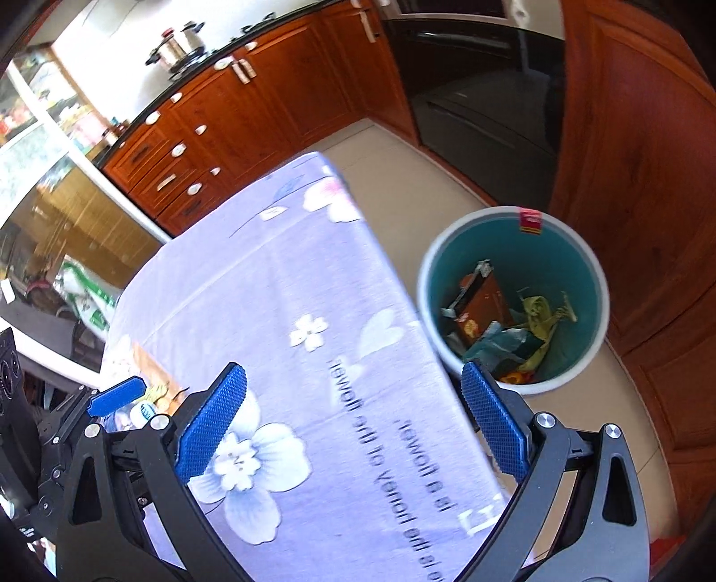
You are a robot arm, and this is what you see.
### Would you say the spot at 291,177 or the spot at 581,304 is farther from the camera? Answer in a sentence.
Of the spot at 291,177 and the spot at 581,304, the one with the larger depth is the spot at 291,177.

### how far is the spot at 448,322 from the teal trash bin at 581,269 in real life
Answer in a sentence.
The teal trash bin at 581,269 and the spot at 448,322 sit about 199 mm from each other.

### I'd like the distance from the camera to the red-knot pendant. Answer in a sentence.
I can't answer that: there isn't a red-knot pendant in the photo.

